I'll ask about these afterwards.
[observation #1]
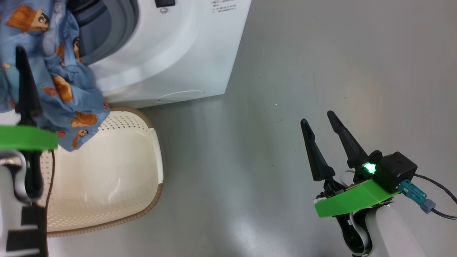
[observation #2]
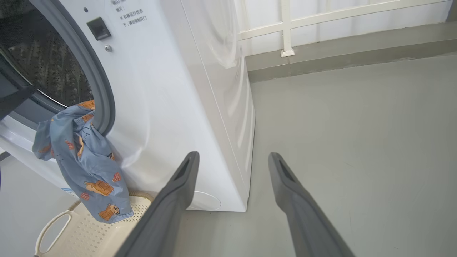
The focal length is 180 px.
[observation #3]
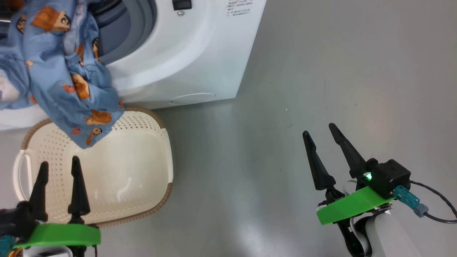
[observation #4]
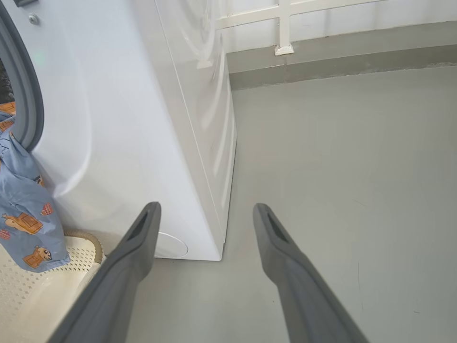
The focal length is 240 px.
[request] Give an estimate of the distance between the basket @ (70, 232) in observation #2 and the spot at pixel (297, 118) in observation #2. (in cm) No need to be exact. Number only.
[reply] 76
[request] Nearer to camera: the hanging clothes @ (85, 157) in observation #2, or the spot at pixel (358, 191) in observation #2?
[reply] hanging clothes @ (85, 157) in observation #2
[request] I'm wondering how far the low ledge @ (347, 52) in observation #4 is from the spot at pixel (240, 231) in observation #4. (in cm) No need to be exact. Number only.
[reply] 72
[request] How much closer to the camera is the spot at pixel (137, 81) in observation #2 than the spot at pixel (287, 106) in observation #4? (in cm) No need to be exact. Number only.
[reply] 55
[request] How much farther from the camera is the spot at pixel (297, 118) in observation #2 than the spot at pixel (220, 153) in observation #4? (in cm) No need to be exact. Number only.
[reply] 20
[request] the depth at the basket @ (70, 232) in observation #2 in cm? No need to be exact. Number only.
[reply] 42
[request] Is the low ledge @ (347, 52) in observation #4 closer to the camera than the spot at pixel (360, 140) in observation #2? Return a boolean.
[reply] False
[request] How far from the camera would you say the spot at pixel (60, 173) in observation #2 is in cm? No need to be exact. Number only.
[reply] 42
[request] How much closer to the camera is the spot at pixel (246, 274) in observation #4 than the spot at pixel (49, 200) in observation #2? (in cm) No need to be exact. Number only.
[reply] 18
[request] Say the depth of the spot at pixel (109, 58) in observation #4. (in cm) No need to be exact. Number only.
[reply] 17
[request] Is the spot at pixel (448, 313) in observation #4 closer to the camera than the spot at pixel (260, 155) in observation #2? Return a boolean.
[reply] True
